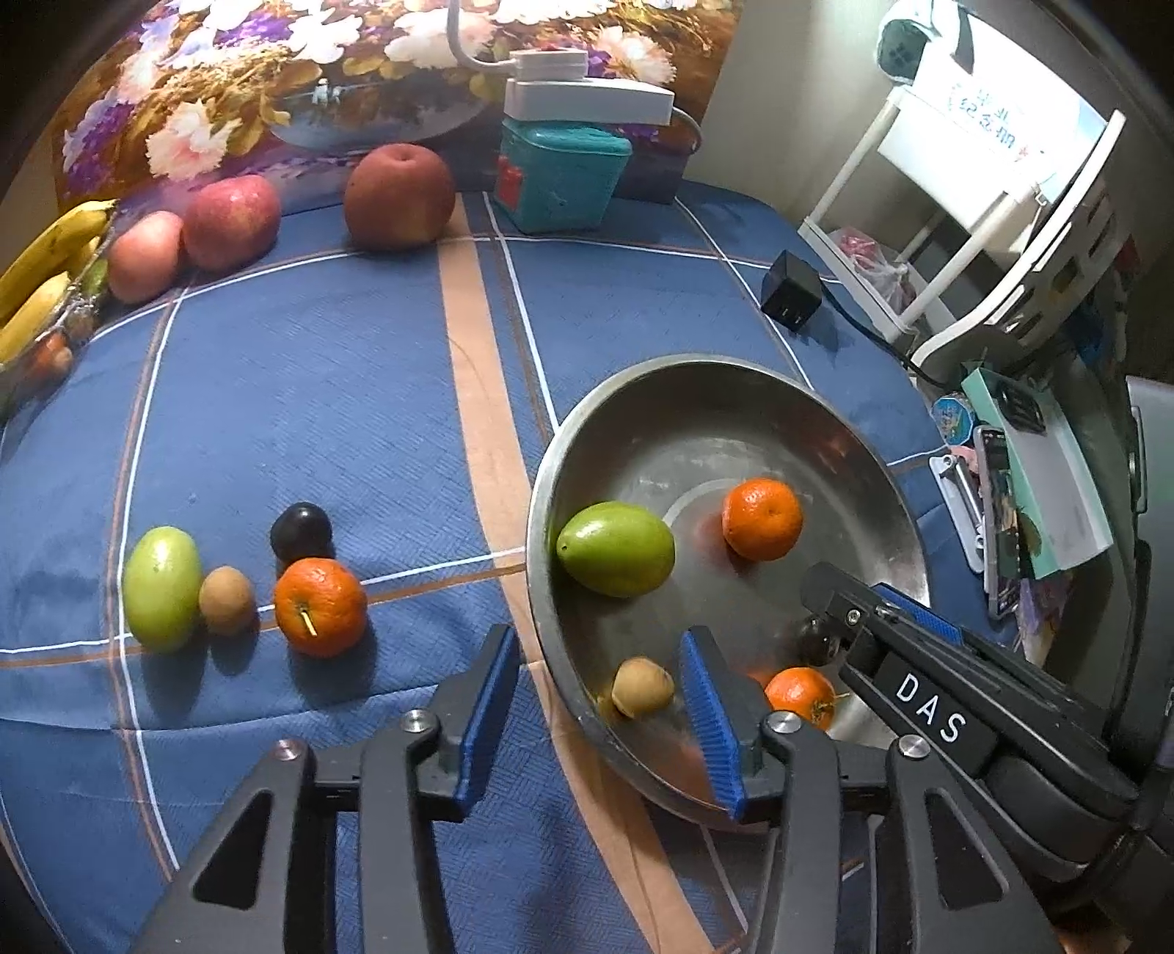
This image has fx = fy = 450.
What's the range from the camera to the counter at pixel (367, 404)?
a. 0.046 m
b. 0.395 m
c. 0.095 m
d. 0.193 m
d
What's the range from the camera to the green fruit?
a. 0.473 m
b. 0.275 m
c. 0.160 m
d. 0.813 m
c
What's the range from the camera to the pan?
a. 0.046 m
b. 0.230 m
c. 0.134 m
d. 0.079 m
b
Please check if the green fruit's width goes beyond 0.09 m.
a. No
b. Yes
a
